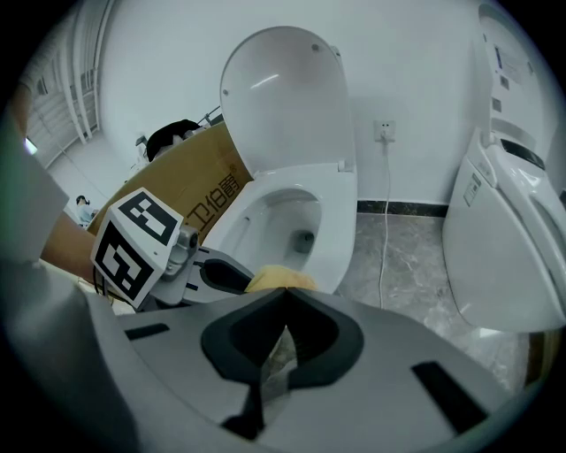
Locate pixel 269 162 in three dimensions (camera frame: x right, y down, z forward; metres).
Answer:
(-0.055, -0.201, 0.416)

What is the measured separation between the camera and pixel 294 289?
0.10 metres

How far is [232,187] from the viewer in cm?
52.5

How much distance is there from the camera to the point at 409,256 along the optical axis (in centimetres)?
47.8

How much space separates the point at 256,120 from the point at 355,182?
322 millimetres

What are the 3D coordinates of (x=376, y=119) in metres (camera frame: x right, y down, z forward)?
(0.340, -0.393, 0.369)

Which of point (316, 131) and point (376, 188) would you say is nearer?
point (316, 131)

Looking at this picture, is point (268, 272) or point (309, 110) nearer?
point (268, 272)

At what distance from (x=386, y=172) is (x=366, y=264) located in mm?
428

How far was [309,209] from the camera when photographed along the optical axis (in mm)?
445

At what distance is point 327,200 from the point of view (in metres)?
0.28

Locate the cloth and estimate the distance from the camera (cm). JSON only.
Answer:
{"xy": [278, 278], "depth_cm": 15.8}

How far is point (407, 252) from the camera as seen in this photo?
0.49 metres

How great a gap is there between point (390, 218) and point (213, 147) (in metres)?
0.92

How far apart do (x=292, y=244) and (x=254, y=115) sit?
0.46 m

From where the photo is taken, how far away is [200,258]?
148 millimetres

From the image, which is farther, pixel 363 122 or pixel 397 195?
pixel 397 195

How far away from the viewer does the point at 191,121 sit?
0.40 m
